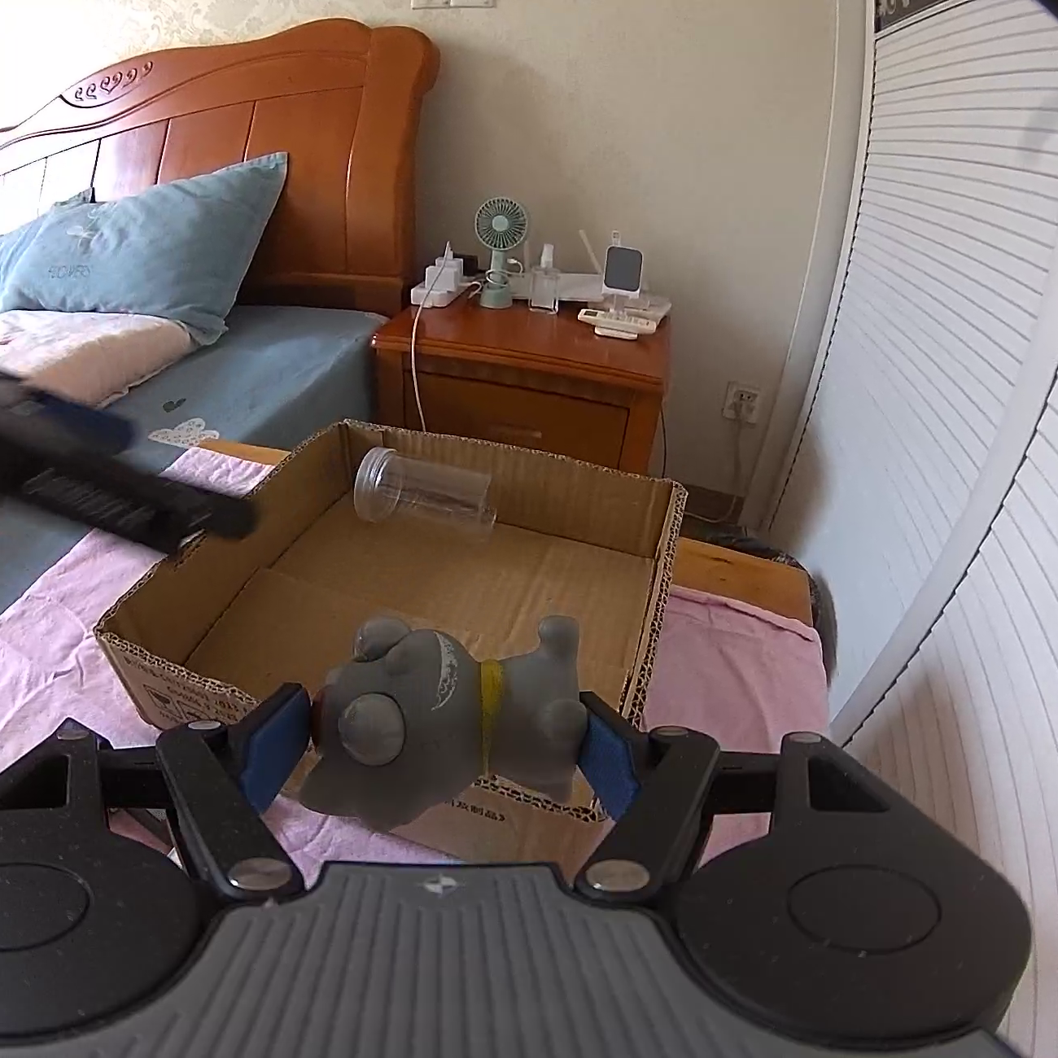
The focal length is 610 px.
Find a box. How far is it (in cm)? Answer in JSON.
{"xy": [223, 622], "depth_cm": 35.4}
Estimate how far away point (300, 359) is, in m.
0.92
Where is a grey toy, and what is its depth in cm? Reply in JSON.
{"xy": [417, 718], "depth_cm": 12.0}
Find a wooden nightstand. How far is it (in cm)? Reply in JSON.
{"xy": [512, 376], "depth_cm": 91.1}
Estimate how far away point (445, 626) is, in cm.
35.5
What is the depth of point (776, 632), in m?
0.36
